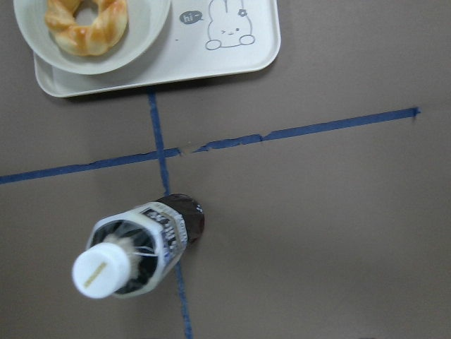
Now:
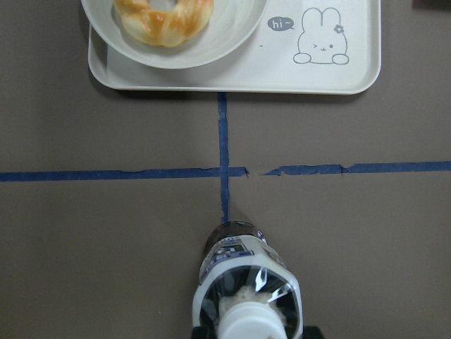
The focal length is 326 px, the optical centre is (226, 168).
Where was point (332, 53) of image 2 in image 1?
[239, 35]
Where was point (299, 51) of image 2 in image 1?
[210, 39]
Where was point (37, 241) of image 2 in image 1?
[22, 230]
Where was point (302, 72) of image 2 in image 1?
[215, 57]
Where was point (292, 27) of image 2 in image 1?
[201, 18]
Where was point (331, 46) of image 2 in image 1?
[237, 29]
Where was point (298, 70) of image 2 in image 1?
[211, 55]
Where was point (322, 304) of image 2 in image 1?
[257, 256]
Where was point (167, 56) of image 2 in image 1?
[98, 63]
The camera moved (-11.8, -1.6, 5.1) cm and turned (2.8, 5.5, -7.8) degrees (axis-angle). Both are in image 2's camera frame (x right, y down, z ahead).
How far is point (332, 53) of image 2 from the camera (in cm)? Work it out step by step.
Match in image 1: (239, 35)
Lens distortion: small
Without the rotation = (239, 35) rotated by (-2.8, -5.5, 7.8) degrees = (224, 54)
Shift in x = 224 − 332 = -108 px
Pixels from centre = 224 − 226 = -2 px
Depth = (focal length × move right − pixels from centre × move ahead) / shift = (326 × (-11.8) − (-2) × 5.1) / (-108) = (-3846.8 − (-10.2)) / (-108) = -3836.6 / (-108) = 35.5 cm
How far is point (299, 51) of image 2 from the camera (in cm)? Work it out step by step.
Match in image 1: (210, 39)
Lens distortion: small
Without the rotation = (210, 39) rotated by (-2.8, -5.5, 7.8) degrees = (196, 53)
Shift in x = 196 − 299 = -103 px
Pixels from centre = 196 − 226 = -30 px
Depth = (focal length × move right − pixels from centre × move ahead) / shift = (326 × (-11.8) − (-30) × 5.1) / (-103) = (-3846.8 − (-153)) / (-103) = -3693.8 / (-103) = 35.9 cm
